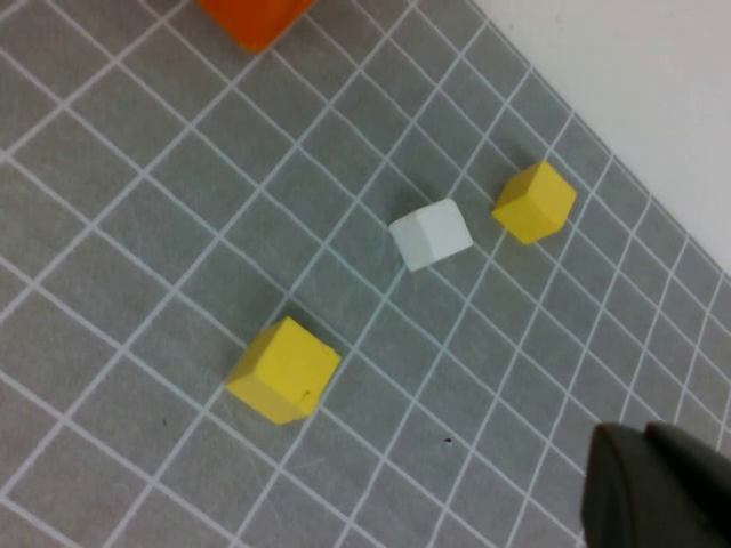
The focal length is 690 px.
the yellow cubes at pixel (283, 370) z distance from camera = 12.8 inches.
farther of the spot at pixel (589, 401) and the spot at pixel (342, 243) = The spot at pixel (589, 401).
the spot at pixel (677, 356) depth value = 21.4 inches.
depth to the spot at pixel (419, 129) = 18.2 inches.
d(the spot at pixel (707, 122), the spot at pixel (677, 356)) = 7.0 inches.
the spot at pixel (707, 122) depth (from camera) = 20.4 inches.
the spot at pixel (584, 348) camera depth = 19.3 inches.
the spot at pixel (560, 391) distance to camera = 18.4 inches.
